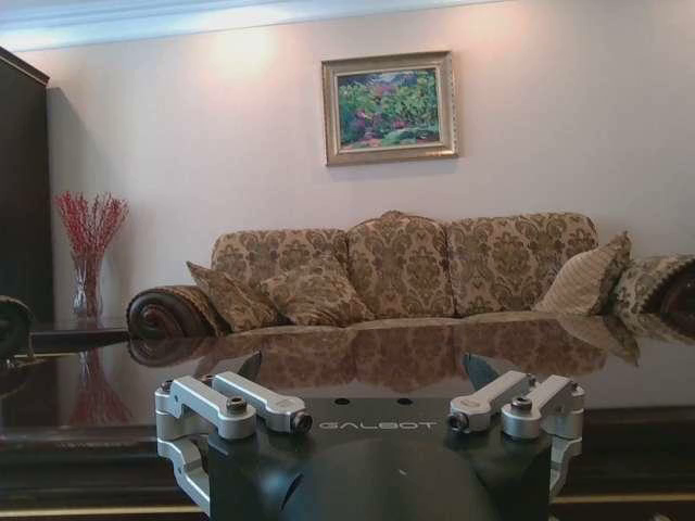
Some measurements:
[request] Need depth of the point at column 324, row 197 from the camera. Measure in metres. Leave out the unit.
[reply] 2.44
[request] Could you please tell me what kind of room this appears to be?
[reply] It appears to be a living room or lounge.
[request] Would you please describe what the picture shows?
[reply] A robot gripper faces a dark, glossy table, with a patterned sofa, a framed painting on the wall and a vase of red sprigs beyond it.
[request] Depth reading at the framed painting seen at column 388, row 105, in metres? Leave out the unit.
[reply] 2.42
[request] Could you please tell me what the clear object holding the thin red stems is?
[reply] A glass vase
[request] What's the straight distance from the point at column 324, row 197 over to the sofa seen at column 402, row 271, in metres? Leave out the unit.
[reply] 0.68
